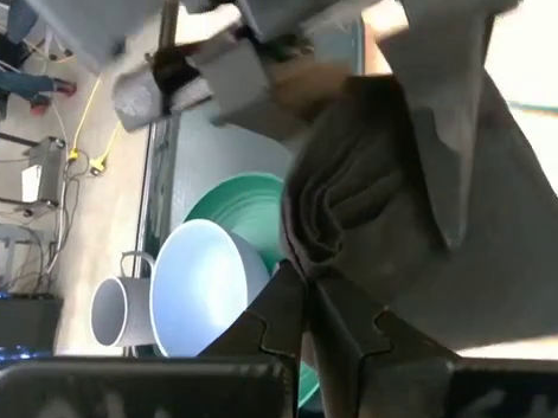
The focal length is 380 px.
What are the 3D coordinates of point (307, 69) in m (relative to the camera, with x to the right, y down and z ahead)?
(0.009, -0.046, 0.128)

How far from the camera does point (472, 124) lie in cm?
12.0

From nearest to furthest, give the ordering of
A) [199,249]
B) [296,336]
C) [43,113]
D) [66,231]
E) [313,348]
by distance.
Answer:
1. [296,336]
2. [313,348]
3. [199,249]
4. [66,231]
5. [43,113]

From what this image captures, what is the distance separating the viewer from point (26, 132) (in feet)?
12.683

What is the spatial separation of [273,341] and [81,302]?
2.873 meters

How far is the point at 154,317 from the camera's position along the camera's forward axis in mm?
413

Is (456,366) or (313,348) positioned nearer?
(456,366)

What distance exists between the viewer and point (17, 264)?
314.6cm

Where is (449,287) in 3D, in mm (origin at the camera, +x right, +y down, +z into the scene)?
(57, 26, 131)

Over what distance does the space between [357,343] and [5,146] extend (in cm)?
457.9

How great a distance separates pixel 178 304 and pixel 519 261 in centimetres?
36.5

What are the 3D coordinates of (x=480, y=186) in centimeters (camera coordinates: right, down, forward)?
(6.6, -0.7, 12.9)

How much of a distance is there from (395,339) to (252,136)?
0.438m

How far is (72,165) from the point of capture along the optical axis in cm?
304.1

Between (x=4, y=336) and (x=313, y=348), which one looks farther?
(x=4, y=336)

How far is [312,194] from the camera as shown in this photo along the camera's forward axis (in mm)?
109

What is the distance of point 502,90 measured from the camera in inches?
12.35

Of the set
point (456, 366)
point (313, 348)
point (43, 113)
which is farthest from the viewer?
point (43, 113)

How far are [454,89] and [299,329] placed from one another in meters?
0.087

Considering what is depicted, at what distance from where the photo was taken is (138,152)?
241.1 centimetres

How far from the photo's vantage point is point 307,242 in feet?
0.333

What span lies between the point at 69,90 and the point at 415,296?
3.976 metres
